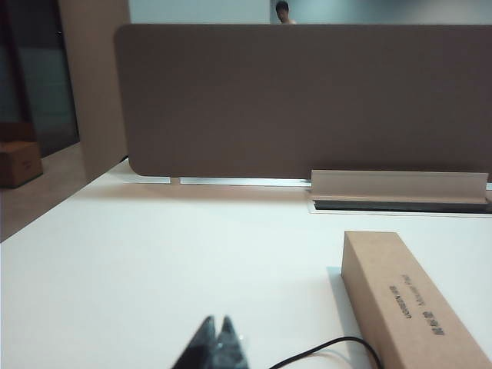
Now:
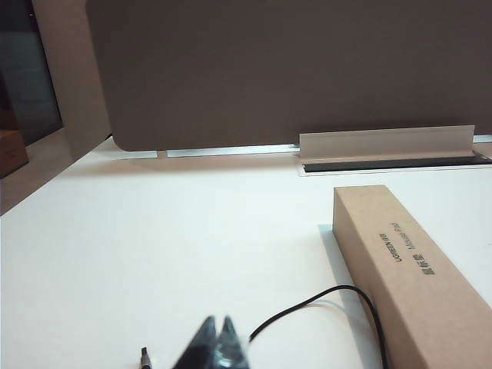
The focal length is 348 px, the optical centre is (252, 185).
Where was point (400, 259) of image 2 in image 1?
[409, 315]
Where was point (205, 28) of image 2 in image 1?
[227, 64]
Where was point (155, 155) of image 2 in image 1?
[168, 181]
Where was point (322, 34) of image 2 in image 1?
[339, 77]
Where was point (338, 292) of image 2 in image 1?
[345, 343]
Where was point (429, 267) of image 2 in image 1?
[439, 326]
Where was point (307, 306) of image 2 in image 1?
[313, 355]
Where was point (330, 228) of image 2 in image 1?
[338, 272]
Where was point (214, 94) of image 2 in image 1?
[230, 126]
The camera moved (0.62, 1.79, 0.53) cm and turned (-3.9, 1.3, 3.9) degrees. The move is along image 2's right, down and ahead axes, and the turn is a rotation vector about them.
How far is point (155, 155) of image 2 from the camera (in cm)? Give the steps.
In image 1: (168, 181)
Lens distortion: small
Corrected for the turn = (168, 181) rotated by (3.9, -1.3, -3.9) degrees = (158, 163)
Shift in y = 163 − 155 = 8 px, too small to triangulate
Estimated depth ≈ 82.4 cm
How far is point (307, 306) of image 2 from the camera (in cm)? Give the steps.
In image 1: (313, 355)
Lens distortion: small
Corrected for the turn = (313, 355) rotated by (3.9, -1.3, -3.9) degrees = (313, 322)
Shift in y = 322 − 306 = 16 px
Pixels from centre = 322 − 185 = 137 px
Depth = (focal length × move down − pixels from centre × move ahead) ÷ shift = (348 × 1.79 − 137 × 0.53) ÷ 16 = (622.92 − 72.61) ÷ 16 = 550.31 ÷ 16 = 34.4 cm
